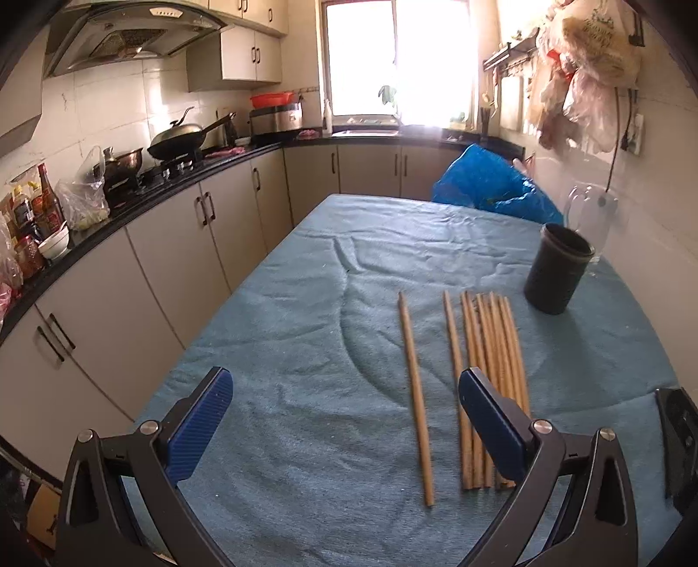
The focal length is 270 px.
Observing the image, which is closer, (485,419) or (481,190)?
(485,419)

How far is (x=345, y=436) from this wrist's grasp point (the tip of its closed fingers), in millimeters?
98

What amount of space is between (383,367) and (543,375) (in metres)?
0.174

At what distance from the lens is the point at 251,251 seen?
136.8 cm

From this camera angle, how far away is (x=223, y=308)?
311mm

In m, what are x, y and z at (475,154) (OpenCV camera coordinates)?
(0.405, -0.433, 0.695)

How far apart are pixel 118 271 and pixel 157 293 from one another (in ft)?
0.650

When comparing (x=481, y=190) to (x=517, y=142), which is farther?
(x=517, y=142)

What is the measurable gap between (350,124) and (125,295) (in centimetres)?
185.6

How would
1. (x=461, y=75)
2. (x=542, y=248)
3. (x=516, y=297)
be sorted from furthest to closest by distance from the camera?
(x=461, y=75) > (x=516, y=297) > (x=542, y=248)

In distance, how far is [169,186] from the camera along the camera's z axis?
77.5 cm

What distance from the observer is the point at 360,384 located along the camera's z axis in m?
0.230

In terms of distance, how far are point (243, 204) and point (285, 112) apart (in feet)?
2.152

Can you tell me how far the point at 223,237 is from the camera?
111.9 centimetres

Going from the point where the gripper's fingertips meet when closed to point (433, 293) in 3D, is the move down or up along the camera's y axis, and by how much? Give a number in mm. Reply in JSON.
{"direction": "up", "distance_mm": 33}

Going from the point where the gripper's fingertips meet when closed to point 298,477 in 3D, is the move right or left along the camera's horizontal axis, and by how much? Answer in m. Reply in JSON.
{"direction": "left", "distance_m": 0.035}

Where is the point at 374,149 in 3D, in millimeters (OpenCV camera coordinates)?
(154, -801, 1349)

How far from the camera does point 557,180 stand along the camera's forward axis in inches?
30.31

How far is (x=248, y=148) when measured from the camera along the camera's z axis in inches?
51.64

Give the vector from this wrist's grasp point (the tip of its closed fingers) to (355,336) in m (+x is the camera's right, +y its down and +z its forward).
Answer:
(0.009, 0.011, 0.145)

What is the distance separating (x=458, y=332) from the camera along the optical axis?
27.4 cm

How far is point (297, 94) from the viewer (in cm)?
165.1

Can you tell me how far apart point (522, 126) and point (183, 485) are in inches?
71.07

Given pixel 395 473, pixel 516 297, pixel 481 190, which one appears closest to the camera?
pixel 395 473

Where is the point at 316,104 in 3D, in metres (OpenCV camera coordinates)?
(-0.227, -1.433, 1.682)

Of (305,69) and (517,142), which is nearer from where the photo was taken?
(517,142)

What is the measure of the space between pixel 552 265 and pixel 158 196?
1069 mm
